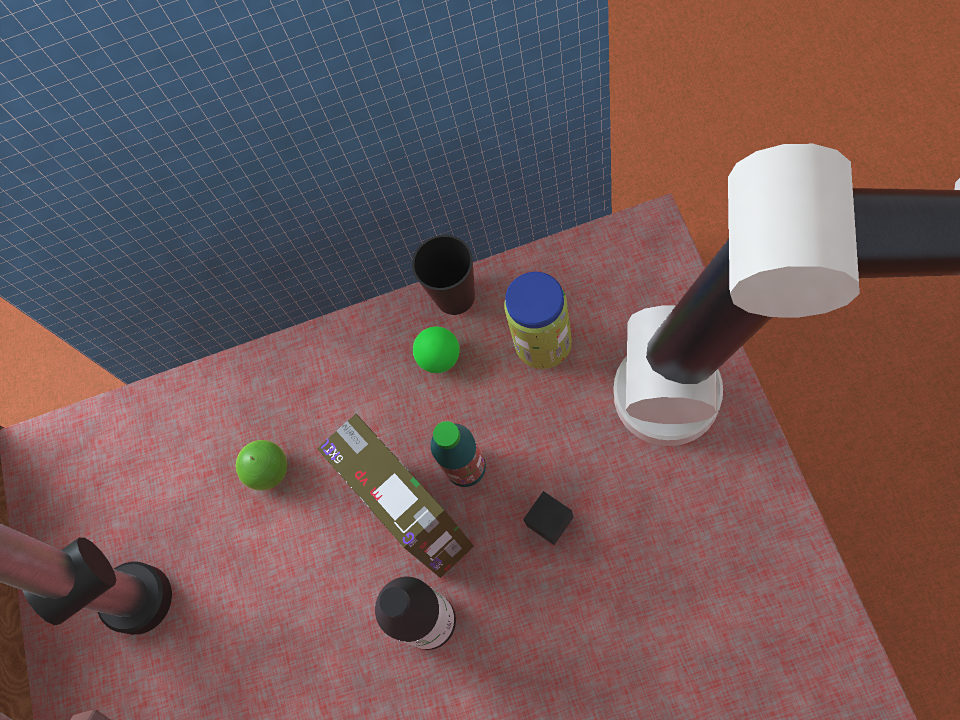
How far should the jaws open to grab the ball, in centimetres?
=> 6.0 cm
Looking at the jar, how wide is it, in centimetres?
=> 7.1 cm
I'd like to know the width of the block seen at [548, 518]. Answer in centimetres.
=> 4.7 cm
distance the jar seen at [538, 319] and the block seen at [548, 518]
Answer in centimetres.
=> 24.2 cm
